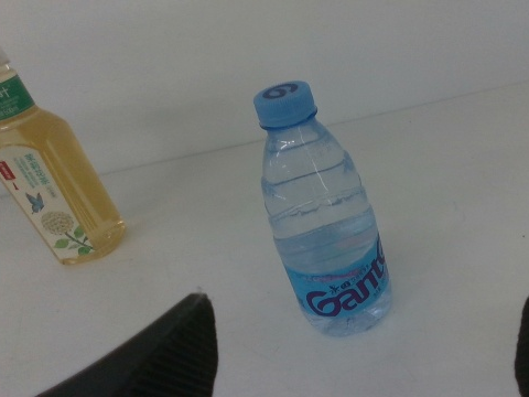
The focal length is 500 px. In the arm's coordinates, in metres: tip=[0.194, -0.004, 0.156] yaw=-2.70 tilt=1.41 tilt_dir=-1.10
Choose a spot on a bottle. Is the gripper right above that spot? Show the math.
Bottle: pixel (320, 210)
Going straight down, the gripper lands: below the picture
Gap right in the picture ≈ -0.028 m
Gap up in the picture ≈ 0.155 m
Picture right, in the arm's axes = (cos(yaw), sin(yaw)) = (cos(-2.70), sin(-2.70)) = (-0.904, -0.427)
Picture up, in the arm's axes = (-sin(yaw), cos(yaw)) = (0.427, -0.904)
Move = gap right · picture right + gap up · picture up = -0.028 · (-0.904, -0.427) + 0.155 · (0.427, -0.904) = (0.091, -0.128) m
New position = tip + move = (0.194, -0.004) + (0.091, -0.128) = (0.285, -0.132) m
Length of the move = √(0.091² + (-0.128)²) = 0.157 m
Lined up (within 0.02 m)? 0.157 ≥ 0.02, so no
